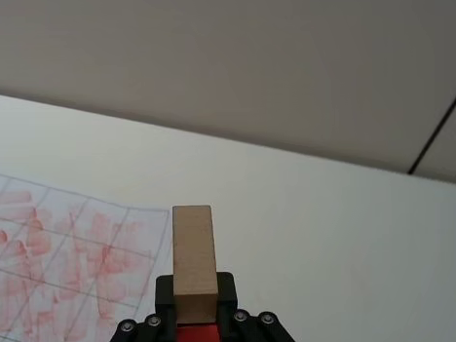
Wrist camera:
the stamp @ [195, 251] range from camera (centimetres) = 17
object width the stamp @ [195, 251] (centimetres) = 2
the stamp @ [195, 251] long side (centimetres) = 5
